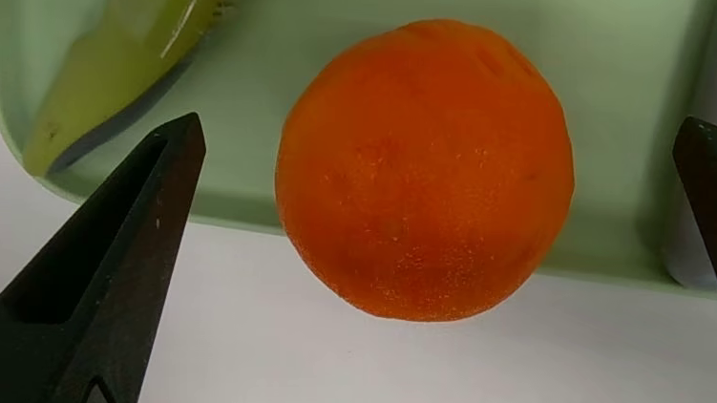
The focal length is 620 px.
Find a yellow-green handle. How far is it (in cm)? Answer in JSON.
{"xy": [169, 18], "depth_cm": 17.7}
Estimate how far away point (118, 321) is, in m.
0.086
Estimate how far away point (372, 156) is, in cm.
13.0
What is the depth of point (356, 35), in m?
0.194
